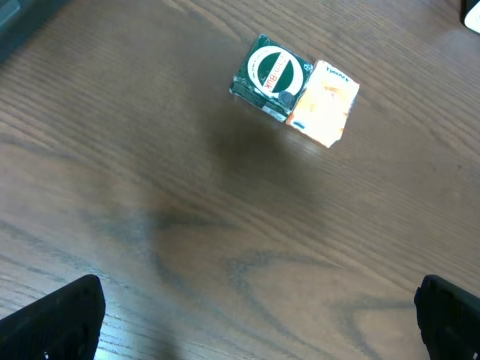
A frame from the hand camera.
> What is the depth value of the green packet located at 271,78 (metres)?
The green packet located at 271,78 appears at a camera distance of 0.306 metres.
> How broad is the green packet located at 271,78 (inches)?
A grasp on the green packet located at 271,78 requires a jaw opening of about 2.4 inches.
